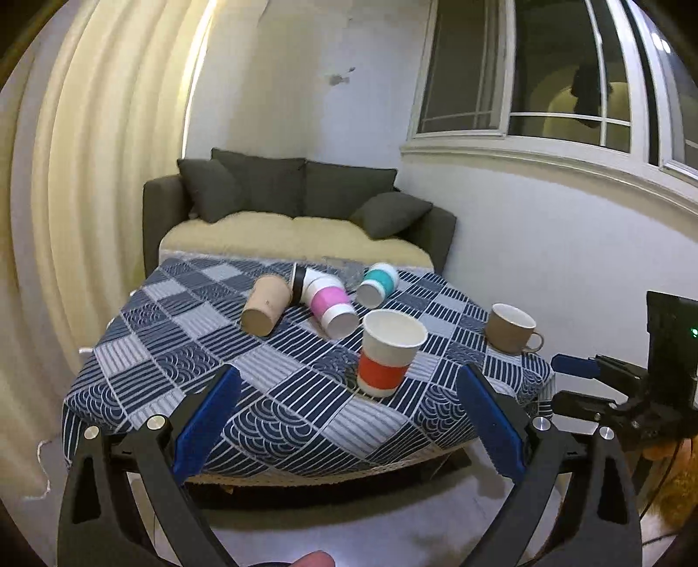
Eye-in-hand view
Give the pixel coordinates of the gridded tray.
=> No gridded tray in view, so I can't say.
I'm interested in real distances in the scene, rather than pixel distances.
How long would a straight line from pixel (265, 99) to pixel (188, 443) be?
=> around 171 centimeters
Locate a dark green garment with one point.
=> I don't see a dark green garment.
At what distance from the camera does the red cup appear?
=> around 27 centimeters
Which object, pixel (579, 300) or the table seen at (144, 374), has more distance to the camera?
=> pixel (579, 300)
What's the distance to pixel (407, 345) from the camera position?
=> around 27 centimeters
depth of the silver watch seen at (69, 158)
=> I don't see any silver watch in this image.
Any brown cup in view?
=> yep
